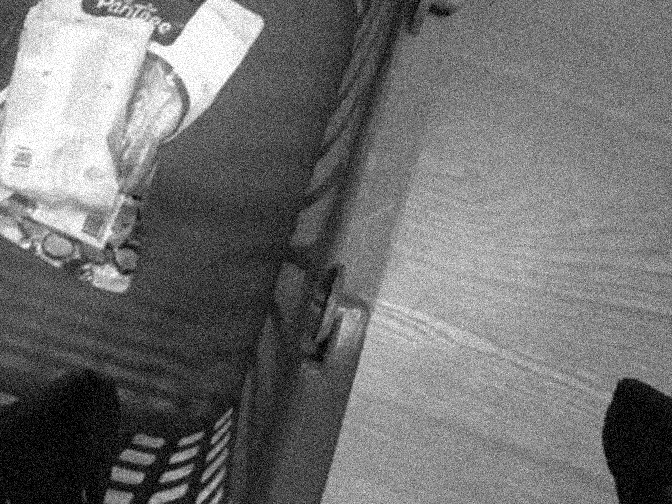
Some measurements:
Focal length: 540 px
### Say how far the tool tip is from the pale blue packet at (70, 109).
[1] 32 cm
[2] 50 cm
1

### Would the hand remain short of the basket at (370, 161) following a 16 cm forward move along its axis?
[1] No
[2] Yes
1

